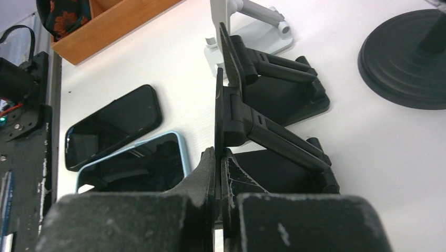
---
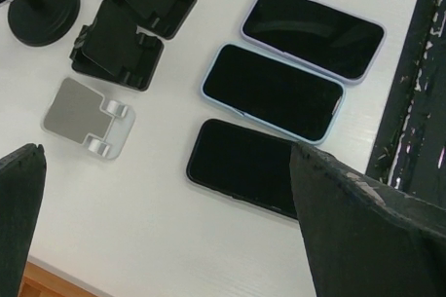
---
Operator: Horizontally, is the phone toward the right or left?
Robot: right
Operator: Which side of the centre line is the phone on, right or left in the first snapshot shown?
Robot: left
